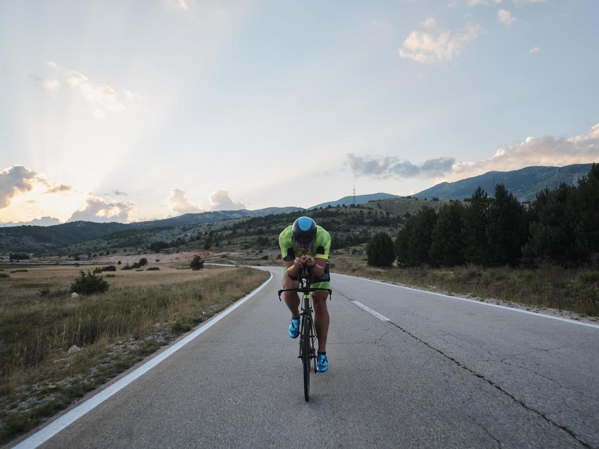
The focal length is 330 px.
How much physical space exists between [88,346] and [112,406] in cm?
385

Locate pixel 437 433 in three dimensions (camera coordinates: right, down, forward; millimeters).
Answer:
(1021, 1546, 2425)

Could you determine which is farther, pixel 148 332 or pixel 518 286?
pixel 518 286

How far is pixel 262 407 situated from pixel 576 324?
6228 mm

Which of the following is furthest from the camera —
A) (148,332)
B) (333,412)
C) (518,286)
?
(518,286)

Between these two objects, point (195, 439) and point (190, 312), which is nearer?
point (195, 439)

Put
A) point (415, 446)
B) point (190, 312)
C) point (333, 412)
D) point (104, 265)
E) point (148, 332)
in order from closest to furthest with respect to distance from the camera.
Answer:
1. point (415, 446)
2. point (333, 412)
3. point (148, 332)
4. point (190, 312)
5. point (104, 265)

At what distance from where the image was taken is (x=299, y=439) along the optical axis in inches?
96.4

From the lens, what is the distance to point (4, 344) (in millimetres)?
8318

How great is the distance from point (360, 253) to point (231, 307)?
2715 inches

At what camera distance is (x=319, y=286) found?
3918 mm

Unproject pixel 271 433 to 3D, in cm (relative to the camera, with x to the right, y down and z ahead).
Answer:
(-21, 160, 257)

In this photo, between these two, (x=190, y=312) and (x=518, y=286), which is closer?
(x=190, y=312)

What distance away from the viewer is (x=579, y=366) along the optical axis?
3734 mm

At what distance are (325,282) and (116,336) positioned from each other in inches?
222

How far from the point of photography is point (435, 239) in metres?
33.6

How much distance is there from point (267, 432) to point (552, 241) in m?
23.1

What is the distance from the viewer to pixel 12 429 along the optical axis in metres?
2.89

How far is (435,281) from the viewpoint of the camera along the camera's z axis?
1787cm

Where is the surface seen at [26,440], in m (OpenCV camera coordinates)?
(-2.11, 1.69, 2.69)

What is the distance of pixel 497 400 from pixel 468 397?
239 millimetres

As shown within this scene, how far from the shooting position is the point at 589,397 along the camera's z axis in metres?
2.90

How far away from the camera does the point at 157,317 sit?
30.0 feet
